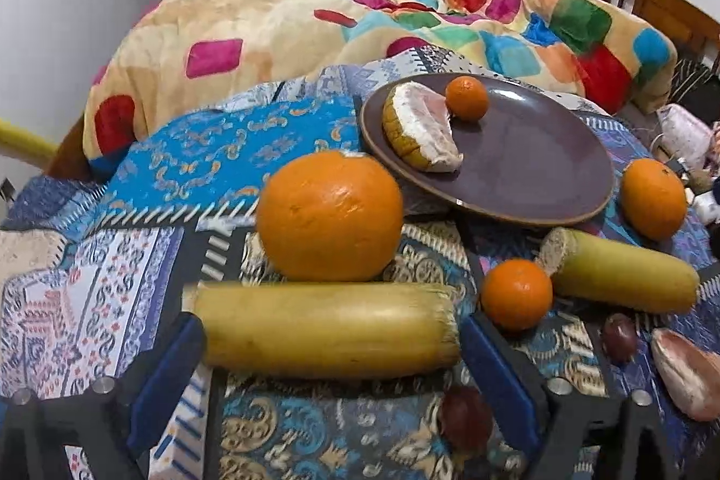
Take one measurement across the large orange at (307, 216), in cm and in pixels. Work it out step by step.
Real size ≈ 6.1 cm
Edges: (256, 216), (402, 216)
Apparent size = 402 − 256 = 146 px
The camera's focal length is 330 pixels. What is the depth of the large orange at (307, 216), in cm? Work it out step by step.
Distance = focal length × real size / apparent size = 330 × 6.1 / 146 = 13.8 cm
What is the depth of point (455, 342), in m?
0.111
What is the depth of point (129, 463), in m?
0.042
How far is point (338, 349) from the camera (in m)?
0.111
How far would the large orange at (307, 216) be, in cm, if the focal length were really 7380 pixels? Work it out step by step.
Distance = focal length × real size / apparent size = 7380 × 6.1 / 146 = 308.3 cm
